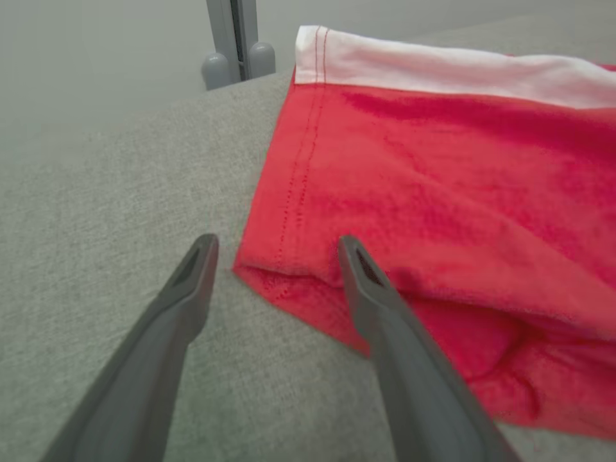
Query: Give me the direct distance from the garment @ [486, 211] to pixel [480, 224]. (Unit: centimeters)
Result: 0.6
Query: How far off is the post @ [237, 38] from whoever took this picture (centimeters)?
Result: 42.7
Query: Quick sanity check: the garment @ [486, 211] more than 9 cm out from the camera? Yes or no?
Result: Yes
Query: How far back from the lens is pixel [480, 224] (centimeters)?
Result: 11.4
